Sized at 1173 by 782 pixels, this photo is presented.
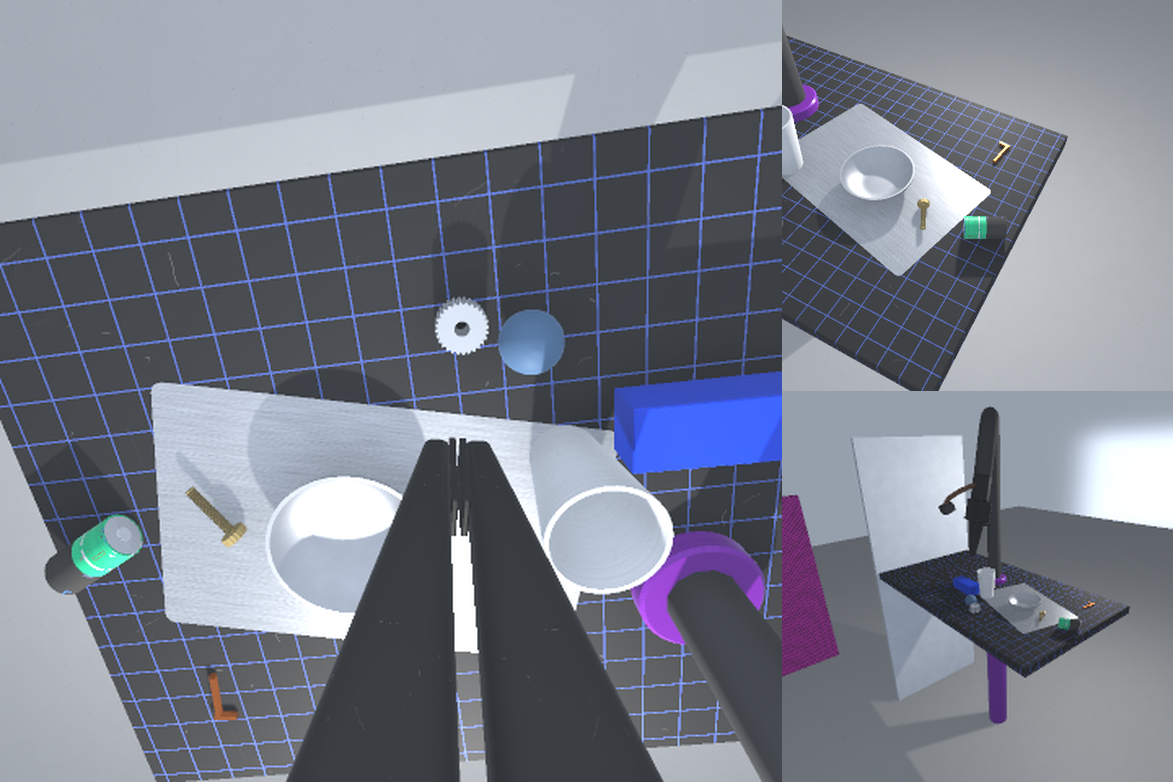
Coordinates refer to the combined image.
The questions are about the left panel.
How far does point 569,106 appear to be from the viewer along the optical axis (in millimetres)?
956

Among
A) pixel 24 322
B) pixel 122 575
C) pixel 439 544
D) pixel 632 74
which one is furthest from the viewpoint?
pixel 632 74

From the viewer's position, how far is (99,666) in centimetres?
148.9

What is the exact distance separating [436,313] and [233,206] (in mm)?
139

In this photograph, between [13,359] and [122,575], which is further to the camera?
[122,575]

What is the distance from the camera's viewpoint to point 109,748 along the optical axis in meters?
1.598

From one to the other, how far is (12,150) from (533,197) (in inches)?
44.19

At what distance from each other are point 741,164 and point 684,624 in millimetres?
293

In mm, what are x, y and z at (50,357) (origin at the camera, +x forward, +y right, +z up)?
(374, -228, 22)

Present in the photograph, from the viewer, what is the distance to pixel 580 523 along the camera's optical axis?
1.123 ft

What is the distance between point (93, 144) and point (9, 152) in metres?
0.164

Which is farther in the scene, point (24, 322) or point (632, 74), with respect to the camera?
point (632, 74)

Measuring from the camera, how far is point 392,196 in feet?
1.064

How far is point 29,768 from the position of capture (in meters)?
1.645

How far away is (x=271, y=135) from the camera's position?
1006 millimetres

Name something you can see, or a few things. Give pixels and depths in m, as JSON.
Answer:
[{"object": "battery", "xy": [93, 554], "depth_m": 0.388}, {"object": "bolt", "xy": [216, 519], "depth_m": 0.397}, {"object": "cup", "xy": [600, 523], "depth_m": 0.336}, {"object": "block", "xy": [724, 421], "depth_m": 0.319}, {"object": "ball", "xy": [532, 341], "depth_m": 0.310}, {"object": "bowl", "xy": [331, 539], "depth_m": 0.407}]

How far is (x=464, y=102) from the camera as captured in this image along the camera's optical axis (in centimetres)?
96.5

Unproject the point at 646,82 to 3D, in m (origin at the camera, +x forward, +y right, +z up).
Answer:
(0.935, 0.448, 0.540)
